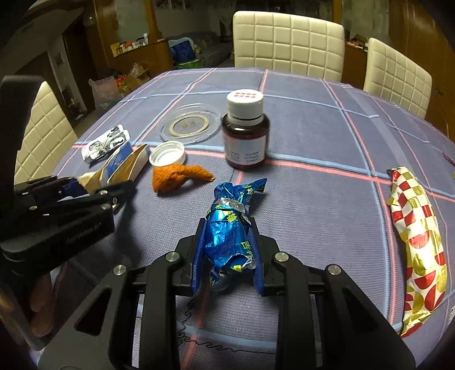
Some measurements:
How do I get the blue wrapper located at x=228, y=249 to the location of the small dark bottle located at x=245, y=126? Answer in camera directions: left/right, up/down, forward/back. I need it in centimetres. Right by 1.4 cm, up by 7.9 cm, forward by 5.5 cm.
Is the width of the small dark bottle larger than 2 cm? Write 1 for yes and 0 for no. 1
